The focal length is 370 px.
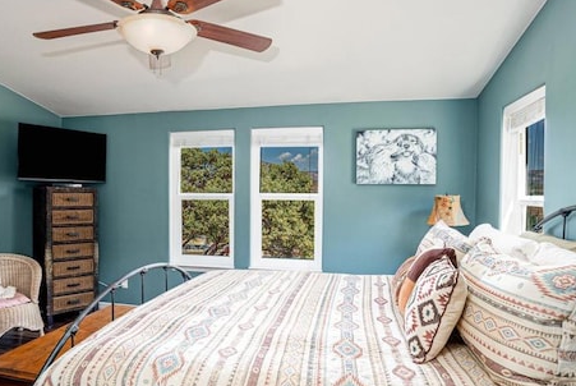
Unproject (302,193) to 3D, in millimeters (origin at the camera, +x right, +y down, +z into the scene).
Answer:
(133, 9, 3868)

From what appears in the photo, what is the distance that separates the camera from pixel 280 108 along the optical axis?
378 cm

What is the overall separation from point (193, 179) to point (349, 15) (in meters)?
2.39

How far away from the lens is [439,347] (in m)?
1.25

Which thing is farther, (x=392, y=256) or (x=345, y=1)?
(x=392, y=256)

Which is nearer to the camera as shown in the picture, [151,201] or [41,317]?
[41,317]

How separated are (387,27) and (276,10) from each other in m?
0.77

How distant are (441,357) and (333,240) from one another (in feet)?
7.99

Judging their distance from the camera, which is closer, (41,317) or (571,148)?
(571,148)

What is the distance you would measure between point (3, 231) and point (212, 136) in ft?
7.63

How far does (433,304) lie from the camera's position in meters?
1.29

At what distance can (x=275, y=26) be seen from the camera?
8.29ft

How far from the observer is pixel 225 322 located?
1.52m

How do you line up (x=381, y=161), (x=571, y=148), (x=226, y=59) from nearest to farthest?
(x=571, y=148)
(x=226, y=59)
(x=381, y=161)

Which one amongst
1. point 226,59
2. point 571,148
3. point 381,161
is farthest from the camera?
point 381,161

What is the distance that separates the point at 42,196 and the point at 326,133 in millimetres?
2866

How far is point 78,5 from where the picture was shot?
228 centimetres

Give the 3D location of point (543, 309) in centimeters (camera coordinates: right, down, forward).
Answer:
(69, 32, 106)

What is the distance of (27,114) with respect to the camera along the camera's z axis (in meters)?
3.67

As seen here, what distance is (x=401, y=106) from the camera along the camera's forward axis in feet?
11.8

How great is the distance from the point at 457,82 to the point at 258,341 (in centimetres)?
289

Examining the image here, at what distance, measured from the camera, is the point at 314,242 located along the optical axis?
152 inches

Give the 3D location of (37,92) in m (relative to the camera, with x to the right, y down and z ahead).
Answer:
(-2.55, -1.02, 3.56)
